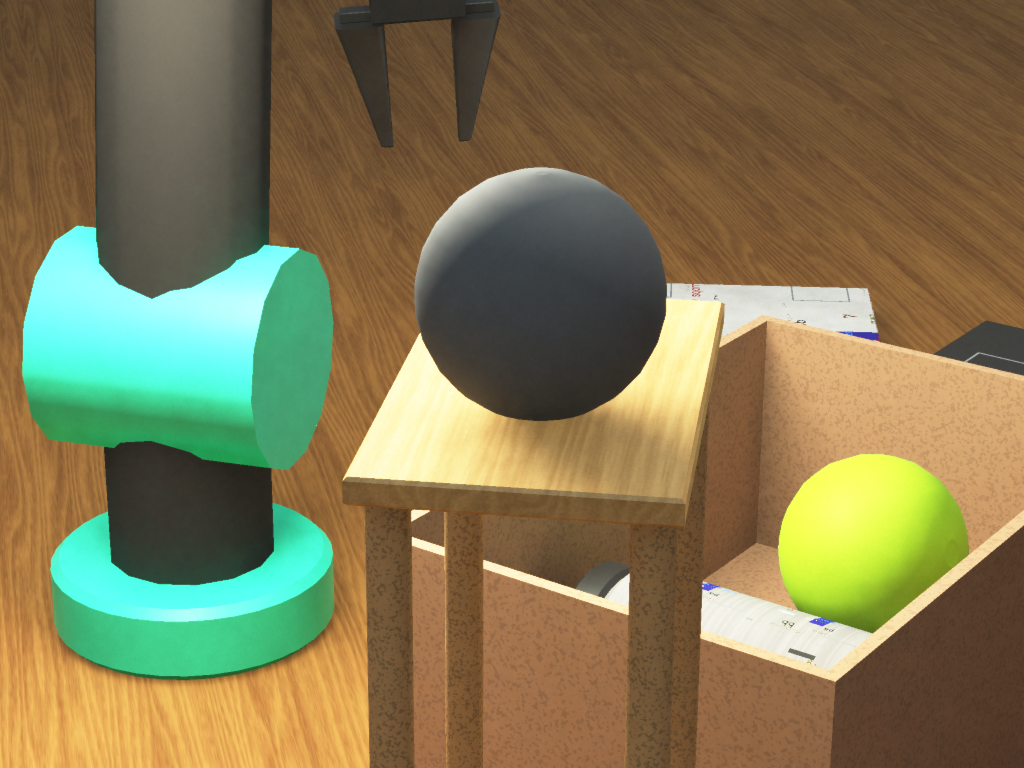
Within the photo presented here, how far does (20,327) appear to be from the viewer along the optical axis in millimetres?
1465

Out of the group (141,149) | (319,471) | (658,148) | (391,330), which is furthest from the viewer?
(658,148)

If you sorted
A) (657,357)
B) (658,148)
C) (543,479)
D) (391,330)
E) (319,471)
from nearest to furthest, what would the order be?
(543,479), (657,357), (319,471), (391,330), (658,148)

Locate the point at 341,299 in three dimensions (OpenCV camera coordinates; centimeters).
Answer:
(-10.8, -5.4, 151.5)

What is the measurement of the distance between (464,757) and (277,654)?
0.30m

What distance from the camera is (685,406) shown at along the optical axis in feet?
2.12

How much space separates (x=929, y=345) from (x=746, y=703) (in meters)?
0.65

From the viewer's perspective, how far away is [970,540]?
110.8 centimetres

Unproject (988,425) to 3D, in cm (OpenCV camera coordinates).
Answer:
(21.6, 1.9, 108.4)

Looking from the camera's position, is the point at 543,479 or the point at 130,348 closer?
the point at 543,479

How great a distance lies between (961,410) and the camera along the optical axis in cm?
109.0

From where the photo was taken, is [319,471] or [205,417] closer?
[205,417]

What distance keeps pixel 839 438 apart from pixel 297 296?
27.3 centimetres

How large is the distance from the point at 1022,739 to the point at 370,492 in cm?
46.6

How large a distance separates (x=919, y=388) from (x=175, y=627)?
0.35 meters

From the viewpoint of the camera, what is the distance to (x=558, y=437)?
62.7cm

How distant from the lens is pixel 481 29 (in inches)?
51.99

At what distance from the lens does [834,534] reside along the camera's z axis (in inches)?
38.00

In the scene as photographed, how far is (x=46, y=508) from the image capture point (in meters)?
1.22

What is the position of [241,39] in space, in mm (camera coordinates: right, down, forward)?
(-113, -144, 1001)

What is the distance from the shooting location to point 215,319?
100.8 centimetres

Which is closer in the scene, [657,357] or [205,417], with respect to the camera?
[657,357]

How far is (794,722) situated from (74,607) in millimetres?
375
